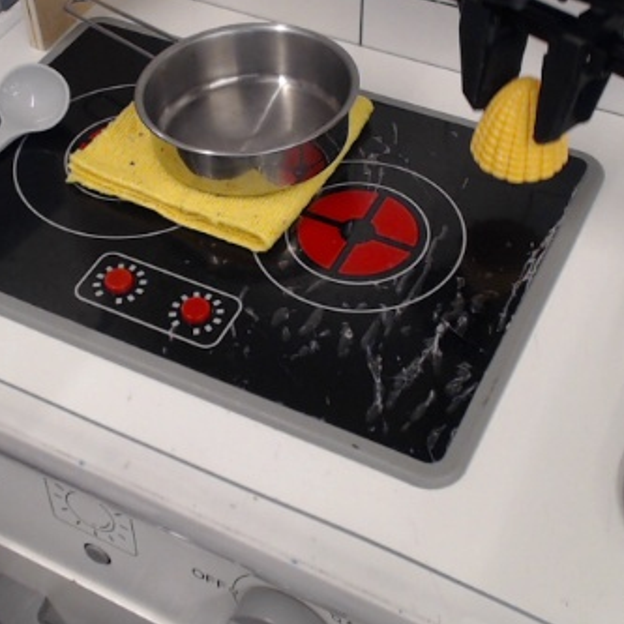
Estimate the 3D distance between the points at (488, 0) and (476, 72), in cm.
3.1
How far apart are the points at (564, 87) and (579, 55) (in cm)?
1.6
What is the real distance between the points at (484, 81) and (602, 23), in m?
0.061
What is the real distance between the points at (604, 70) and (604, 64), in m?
0.009
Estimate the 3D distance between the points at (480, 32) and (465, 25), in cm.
0.8
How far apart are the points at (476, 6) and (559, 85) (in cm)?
4.5
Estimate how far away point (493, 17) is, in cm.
43.6
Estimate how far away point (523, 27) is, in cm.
43.5
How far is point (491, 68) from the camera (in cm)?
45.5
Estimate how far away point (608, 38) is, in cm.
41.3
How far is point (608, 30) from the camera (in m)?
0.410
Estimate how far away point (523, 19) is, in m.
0.434
